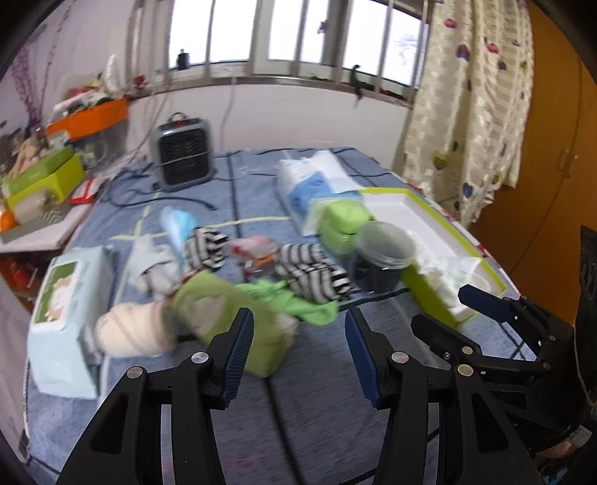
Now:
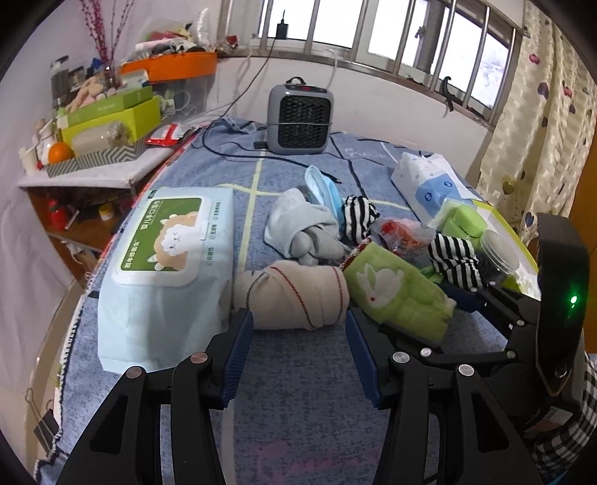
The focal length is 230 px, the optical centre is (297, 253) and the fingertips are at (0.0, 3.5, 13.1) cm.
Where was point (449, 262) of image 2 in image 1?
[293, 274]
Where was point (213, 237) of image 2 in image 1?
[79, 292]
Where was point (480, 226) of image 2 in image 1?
[357, 220]
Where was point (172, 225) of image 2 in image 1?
[58, 287]
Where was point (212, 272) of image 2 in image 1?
[76, 319]
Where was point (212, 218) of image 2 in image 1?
[81, 277]
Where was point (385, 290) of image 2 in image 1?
[206, 318]
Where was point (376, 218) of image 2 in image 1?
[221, 243]
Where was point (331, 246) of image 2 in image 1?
[163, 282]
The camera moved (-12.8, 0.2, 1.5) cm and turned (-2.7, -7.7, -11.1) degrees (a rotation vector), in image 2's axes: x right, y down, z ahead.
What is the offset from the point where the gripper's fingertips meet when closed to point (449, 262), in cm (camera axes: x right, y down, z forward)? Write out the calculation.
Same point in image 1: (293, 274)
Lens distortion: too large to triangulate
Depth by eye: about 19.1 cm
Right of the camera: about 15.0 cm
Down from the camera: about 0.9 cm
Offset = (right, down, depth) - fingertips = (15.0, 0.9, 19.1) - (0.0, 3.5, 13.1) = (15.0, -2.6, 6.0) cm
Between the fingers? no
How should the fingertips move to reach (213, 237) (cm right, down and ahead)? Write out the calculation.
Same point in image 1: (79, 292)
Lens distortion: too large to triangulate
Depth by eye: about 15.2 cm
Right of the camera: about -5.9 cm
Down from the camera: about -1.1 cm
Offset = (right, down, depth) - fingertips = (-5.9, -1.1, 15.2) - (0.0, 3.5, 13.1) = (-5.9, -4.6, 2.1) cm
Between the fingers? no
